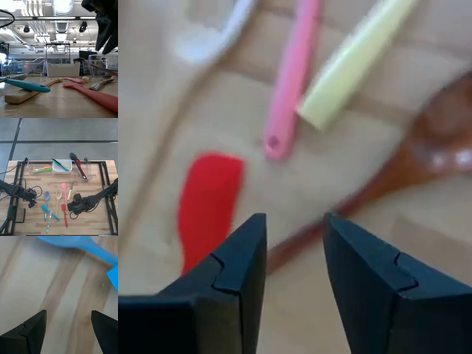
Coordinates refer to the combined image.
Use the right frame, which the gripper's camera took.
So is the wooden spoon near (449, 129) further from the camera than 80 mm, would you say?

Yes

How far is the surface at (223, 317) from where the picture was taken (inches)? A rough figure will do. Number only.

2

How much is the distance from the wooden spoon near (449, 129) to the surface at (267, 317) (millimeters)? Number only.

140

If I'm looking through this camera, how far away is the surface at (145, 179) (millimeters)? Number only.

212

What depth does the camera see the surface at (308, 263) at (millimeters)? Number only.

183

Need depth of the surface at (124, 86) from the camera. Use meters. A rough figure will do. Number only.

0.23

